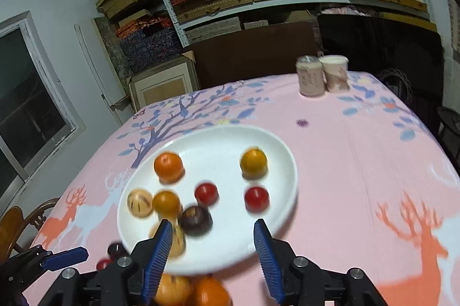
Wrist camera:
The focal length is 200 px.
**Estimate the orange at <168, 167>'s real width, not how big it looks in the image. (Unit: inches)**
About 1.8 in, judging by the image.

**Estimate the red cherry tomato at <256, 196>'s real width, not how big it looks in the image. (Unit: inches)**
About 1.1 in, judging by the image.

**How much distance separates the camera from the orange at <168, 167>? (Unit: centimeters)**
It's 30.1 cm away.

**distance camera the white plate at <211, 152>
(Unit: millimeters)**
345 mm from the camera.

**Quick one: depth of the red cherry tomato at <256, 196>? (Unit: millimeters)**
Estimated at 216 mm.

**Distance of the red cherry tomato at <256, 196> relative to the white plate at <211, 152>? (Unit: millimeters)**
Roughly 151 mm.

